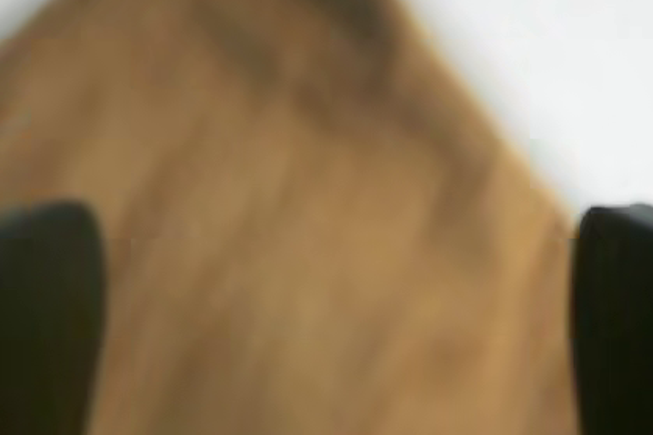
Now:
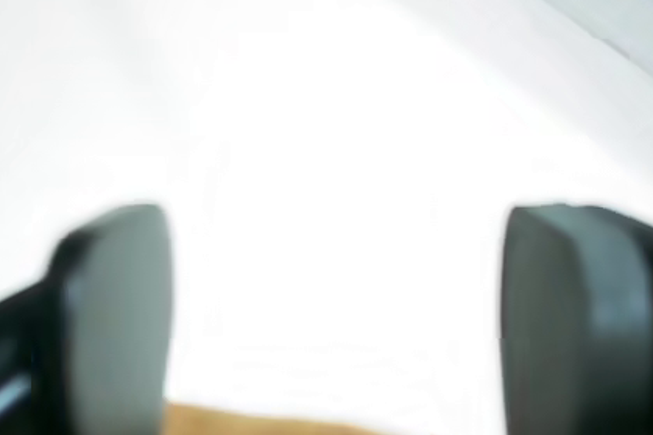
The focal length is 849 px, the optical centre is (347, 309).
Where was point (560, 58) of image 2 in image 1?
out of view
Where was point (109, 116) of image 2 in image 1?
[600, 24]
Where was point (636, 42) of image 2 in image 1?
out of view
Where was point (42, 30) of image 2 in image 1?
out of view
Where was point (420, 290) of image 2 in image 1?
out of view
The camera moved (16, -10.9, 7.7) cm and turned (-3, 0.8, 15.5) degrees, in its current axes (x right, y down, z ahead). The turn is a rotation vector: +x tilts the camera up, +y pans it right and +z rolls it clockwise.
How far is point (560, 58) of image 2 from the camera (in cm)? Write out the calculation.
In image 1: out of view, so can't triangulate
Estimated depth ≈ 43.2 cm
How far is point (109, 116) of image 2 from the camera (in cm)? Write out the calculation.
In image 1: (600, 24)
Lens distortion: small
Without the rotation = (600, 24) rotated by (3, -0.8, -15.5) degrees = (500, -82)
Shift in x = 500 - 109 = 391 px
Pixels from centre = 500 - 347 = 153 px
Depth = (focal length * move right - pixels from centre * move ahead) / shift = (849 * 16 - 153 * 7.7) / 391 = (13584 - 1178.1) / 391 = 12405.9 / 391 = 31.7 cm
